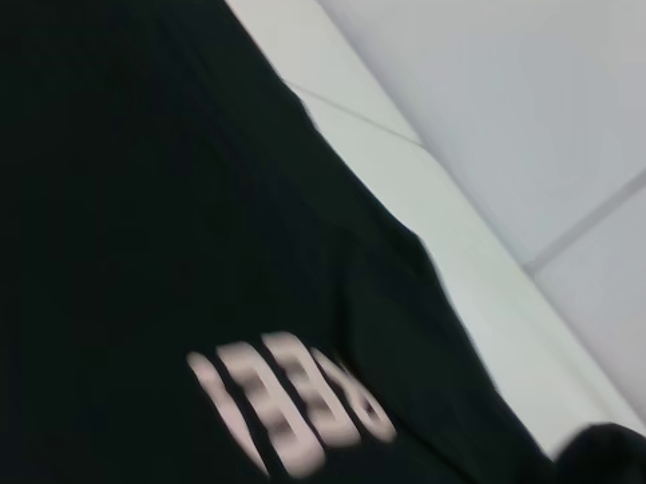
Let me know how far beyond pixel (260, 91) pixel (423, 165) sits along the viewing direction.
A) 65.0 cm B) 132.5 cm C) 270.1 cm D) 31.9 cm
D
How much farther than pixel (47, 344) is pixel (495, 165) from the camera?
A) 121.2 cm B) 27.8 cm C) 45.5 cm D) 74.2 cm
D
Measure the shirt at (138, 186) to pixel (423, 165), straight line.
A) 123.6 cm B) 60.0 cm C) 254.7 cm D) 524.8 cm
B
distance camera pixel (91, 460)
A) 25.8 cm B) 41.9 cm
A
please estimate depth for the shirt at (138, 186)
A) 23.9 cm B) 8.8 cm C) 14.5 cm D) 39.6 cm
D
Does pixel (403, 217) sit beyond the 50 cm mark from the camera?
A) No B) Yes
B
